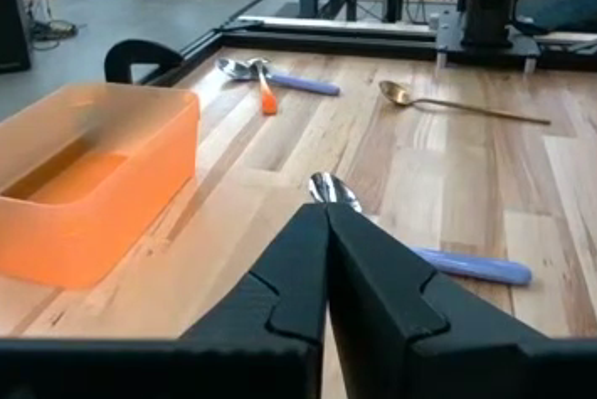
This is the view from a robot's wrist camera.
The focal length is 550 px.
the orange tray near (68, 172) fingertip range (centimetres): 40.4
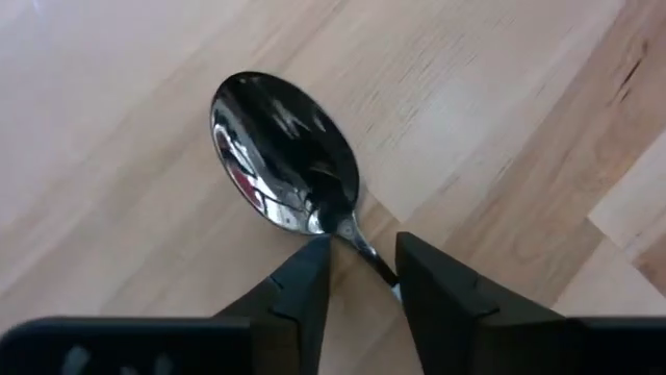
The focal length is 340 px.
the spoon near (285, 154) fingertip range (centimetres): 4.1
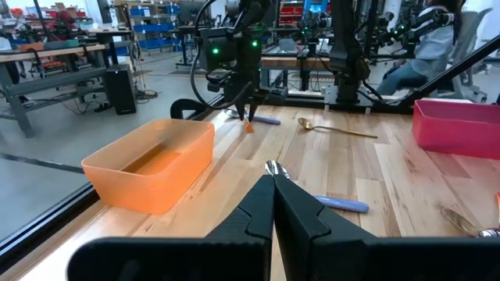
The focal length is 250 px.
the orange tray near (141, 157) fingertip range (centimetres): 40.0
